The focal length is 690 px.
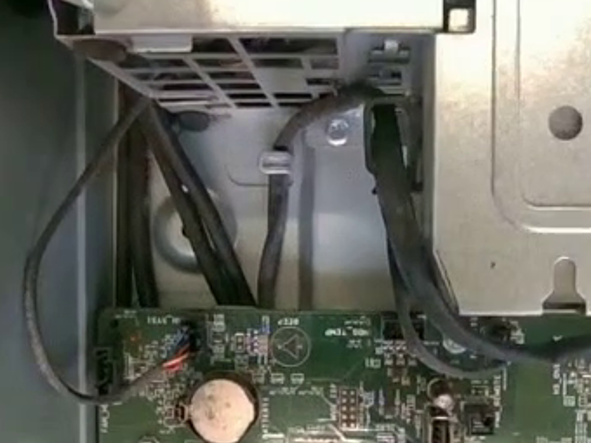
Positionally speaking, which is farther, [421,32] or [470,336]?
[470,336]

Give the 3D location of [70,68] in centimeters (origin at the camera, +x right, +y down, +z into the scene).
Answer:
(-6.5, -4.4, 20.4)

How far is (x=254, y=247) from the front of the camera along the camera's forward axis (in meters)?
0.229

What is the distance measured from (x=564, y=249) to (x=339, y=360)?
10.0cm

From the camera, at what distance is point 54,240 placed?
0.628ft

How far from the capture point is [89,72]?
0.692ft

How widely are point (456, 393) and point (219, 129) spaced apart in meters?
0.113

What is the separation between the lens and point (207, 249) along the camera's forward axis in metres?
0.223

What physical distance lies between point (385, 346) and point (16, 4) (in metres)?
0.136

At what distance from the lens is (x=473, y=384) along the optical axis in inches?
8.14

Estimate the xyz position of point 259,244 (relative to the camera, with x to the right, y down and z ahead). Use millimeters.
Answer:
(-11, 8, 228)

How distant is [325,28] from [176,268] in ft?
0.393

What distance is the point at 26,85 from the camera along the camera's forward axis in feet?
0.583

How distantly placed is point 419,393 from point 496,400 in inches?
0.92

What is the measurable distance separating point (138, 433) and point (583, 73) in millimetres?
165

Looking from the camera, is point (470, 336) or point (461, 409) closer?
point (470, 336)

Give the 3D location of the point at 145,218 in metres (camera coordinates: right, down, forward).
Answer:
(-0.049, -0.001, 0.231)

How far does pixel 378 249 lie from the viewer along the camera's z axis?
223 millimetres

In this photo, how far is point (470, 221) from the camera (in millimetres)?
126

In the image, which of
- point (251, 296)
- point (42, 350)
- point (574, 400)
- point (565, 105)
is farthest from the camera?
point (251, 296)

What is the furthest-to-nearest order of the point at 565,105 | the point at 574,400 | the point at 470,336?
the point at 574,400, the point at 470,336, the point at 565,105

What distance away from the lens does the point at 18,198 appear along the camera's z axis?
17.3 centimetres

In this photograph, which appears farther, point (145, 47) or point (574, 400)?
point (574, 400)
